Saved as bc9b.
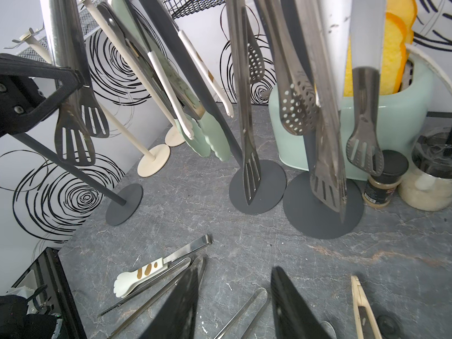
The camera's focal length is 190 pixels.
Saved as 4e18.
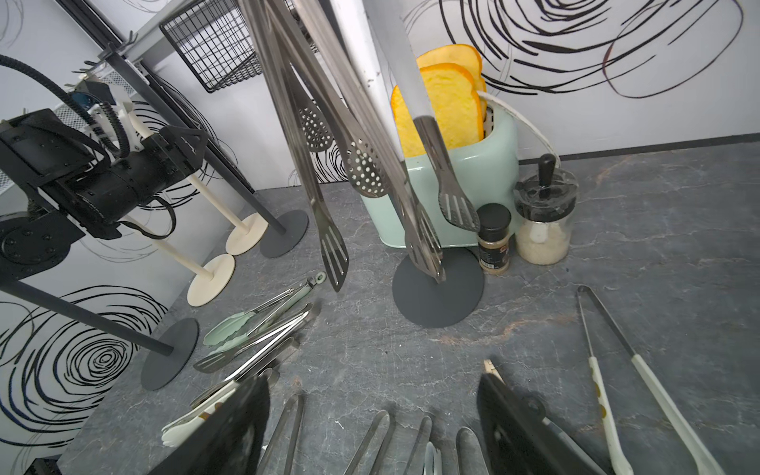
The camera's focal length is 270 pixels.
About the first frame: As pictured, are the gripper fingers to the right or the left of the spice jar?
left
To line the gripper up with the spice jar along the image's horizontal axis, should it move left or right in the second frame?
right
